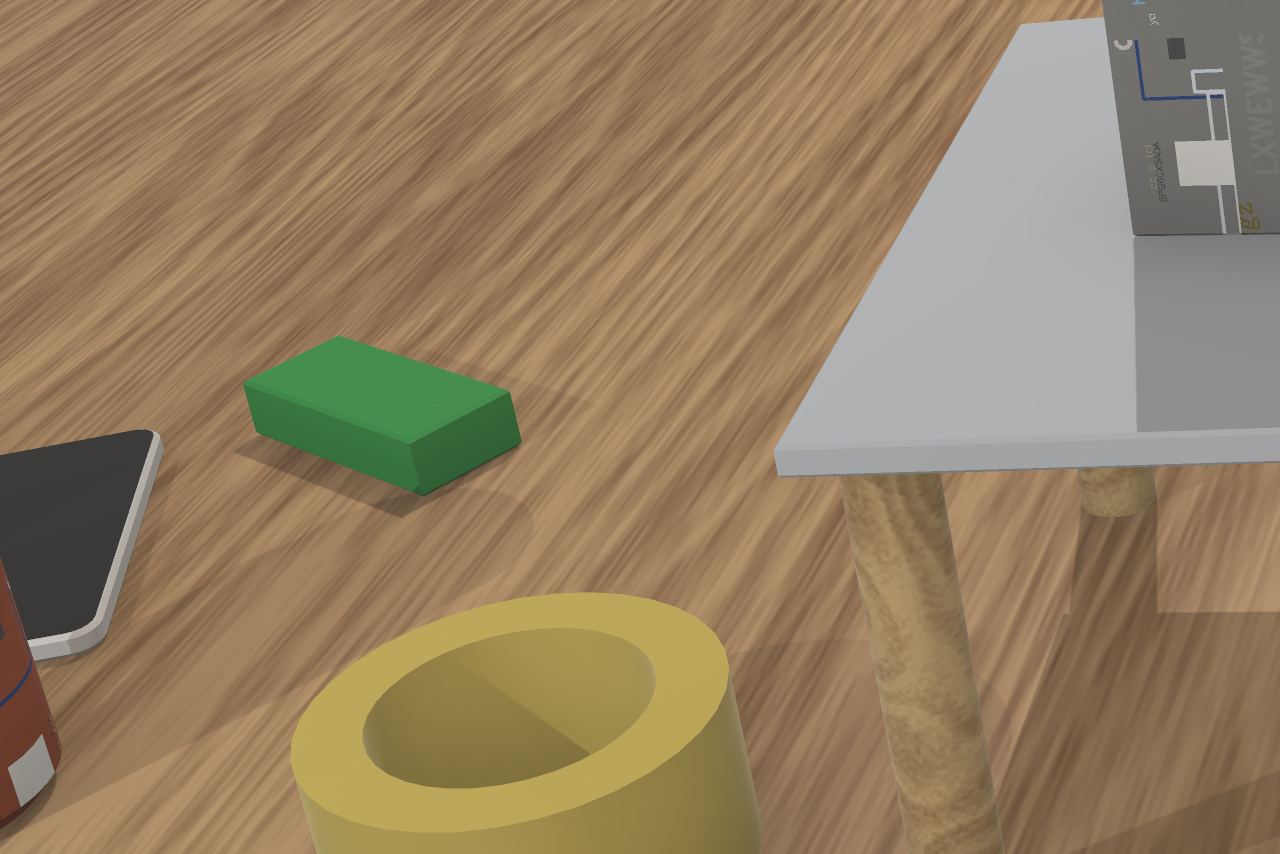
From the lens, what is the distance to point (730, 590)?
86.9 centimetres

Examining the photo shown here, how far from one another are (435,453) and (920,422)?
0.375 metres

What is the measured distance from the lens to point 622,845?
2.275ft

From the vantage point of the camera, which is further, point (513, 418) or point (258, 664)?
point (513, 418)

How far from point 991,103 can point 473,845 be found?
0.250 metres

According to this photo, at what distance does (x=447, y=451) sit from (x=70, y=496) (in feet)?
0.456

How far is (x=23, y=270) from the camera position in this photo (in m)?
1.257

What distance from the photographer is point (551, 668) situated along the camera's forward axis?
77.3 centimetres

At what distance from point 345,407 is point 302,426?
0.026 metres

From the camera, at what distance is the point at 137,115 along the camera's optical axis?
143.3 centimetres

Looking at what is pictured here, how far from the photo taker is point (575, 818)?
0.686 metres

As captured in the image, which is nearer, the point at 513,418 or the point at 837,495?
the point at 837,495

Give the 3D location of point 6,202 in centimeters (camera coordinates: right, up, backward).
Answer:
(-29.4, 10.4, -134.8)

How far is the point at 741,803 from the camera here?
727 millimetres

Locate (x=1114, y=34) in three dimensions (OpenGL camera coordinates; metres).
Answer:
(0.108, 0.089, -0.661)

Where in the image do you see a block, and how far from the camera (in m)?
(383, 414), 0.983 m

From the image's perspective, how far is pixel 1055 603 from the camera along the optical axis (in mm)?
824

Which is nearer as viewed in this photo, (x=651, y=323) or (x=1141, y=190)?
(x=1141, y=190)
